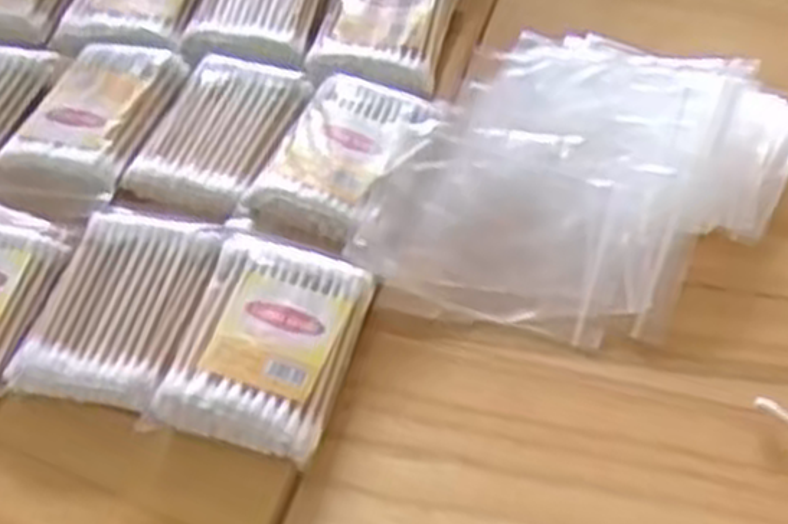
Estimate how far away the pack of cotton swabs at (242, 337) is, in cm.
40.2
